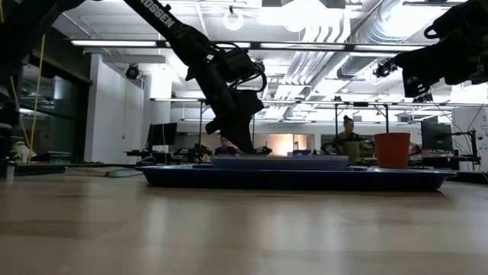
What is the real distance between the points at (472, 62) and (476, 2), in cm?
8.6
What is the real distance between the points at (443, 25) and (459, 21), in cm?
2.5
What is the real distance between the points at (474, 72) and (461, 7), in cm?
9.7
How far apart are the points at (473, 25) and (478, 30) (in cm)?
1.1
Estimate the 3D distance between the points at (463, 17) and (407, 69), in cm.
10.2
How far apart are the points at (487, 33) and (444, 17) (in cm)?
8.3
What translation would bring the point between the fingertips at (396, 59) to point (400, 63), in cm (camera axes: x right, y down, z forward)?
0.2, 0.6, -0.5
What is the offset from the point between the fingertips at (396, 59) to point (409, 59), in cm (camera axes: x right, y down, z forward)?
1.3, 0.2, -0.8
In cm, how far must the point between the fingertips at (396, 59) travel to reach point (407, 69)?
2.2
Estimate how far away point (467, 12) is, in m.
0.352
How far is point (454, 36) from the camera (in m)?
0.337
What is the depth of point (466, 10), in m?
0.353
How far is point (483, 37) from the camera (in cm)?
32.0
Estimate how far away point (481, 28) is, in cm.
34.5
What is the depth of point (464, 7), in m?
0.353
